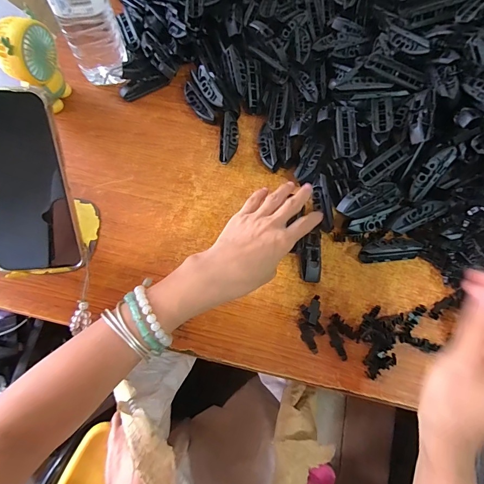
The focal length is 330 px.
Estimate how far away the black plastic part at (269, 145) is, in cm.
41.2
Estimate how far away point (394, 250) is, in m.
0.35
